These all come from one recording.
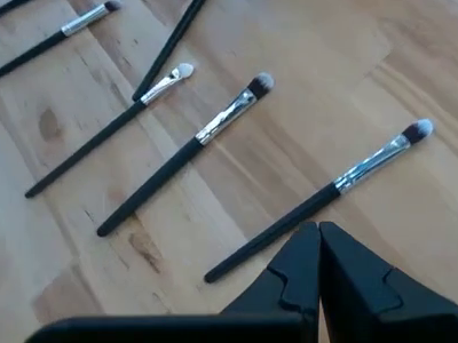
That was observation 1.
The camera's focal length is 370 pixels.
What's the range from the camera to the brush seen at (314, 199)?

Estimated at 7.1 in.

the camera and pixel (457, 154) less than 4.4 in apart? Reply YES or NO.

NO.

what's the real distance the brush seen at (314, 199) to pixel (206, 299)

Close to 3.0 in.

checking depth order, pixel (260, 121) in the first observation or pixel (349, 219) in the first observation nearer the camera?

Pixel (349, 219) in the first observation, I think.

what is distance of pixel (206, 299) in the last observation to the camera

Depth: 7.6 in.

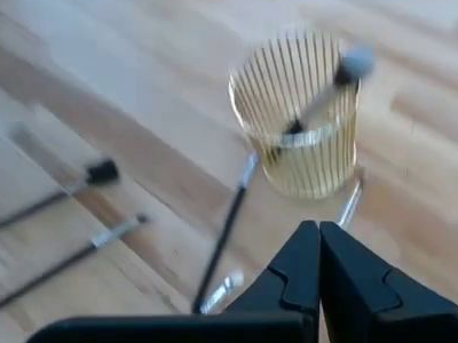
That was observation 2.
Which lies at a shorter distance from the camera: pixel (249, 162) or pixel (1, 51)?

The nearer one is pixel (249, 162).

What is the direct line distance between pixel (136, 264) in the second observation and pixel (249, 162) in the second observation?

4.8 in or so.

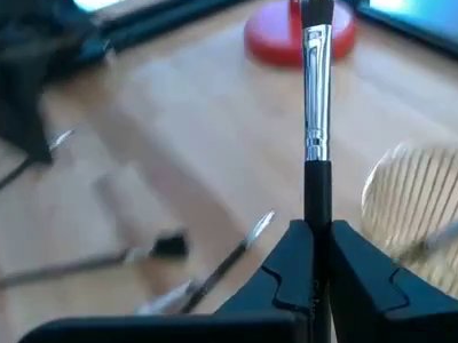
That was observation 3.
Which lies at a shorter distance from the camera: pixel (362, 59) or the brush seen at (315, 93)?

It's the brush seen at (315, 93).

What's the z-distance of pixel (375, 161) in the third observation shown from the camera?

It's 12.8 in away.

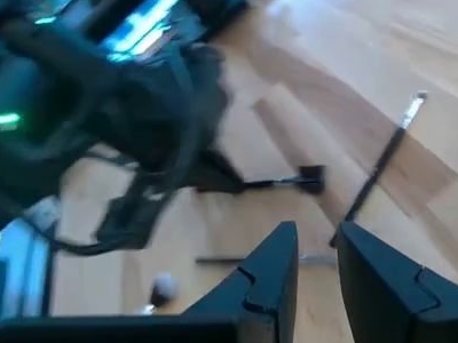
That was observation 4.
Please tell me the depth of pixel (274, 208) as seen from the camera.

It's about 12.2 in away.

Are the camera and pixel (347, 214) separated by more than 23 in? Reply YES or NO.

NO.

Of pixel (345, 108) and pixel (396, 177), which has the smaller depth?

It's pixel (396, 177).

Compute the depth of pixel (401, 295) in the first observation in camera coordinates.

Approximately 2.4 in.

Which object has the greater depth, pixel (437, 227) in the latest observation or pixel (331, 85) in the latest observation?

Pixel (331, 85) in the latest observation is the farther one.

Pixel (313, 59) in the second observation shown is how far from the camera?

It's 9.7 in away.

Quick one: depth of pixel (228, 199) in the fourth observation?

That's 13.9 in.

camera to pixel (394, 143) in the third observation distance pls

Somewhere near 13.2 in.

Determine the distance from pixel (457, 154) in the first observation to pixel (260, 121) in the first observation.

It's about 4.1 in.

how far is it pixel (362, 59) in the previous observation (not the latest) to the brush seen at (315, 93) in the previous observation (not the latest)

The distance is about 15.1 in.

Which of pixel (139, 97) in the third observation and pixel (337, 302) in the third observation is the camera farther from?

Pixel (139, 97) in the third observation is deeper.

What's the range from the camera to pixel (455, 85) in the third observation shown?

Approximately 14.7 in.

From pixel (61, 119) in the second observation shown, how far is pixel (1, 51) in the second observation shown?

They're about 5.2 in apart.

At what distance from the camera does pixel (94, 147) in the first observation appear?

Looks like 10.2 in.

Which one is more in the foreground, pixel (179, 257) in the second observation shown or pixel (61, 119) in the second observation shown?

The nearer one is pixel (179, 257) in the second observation shown.

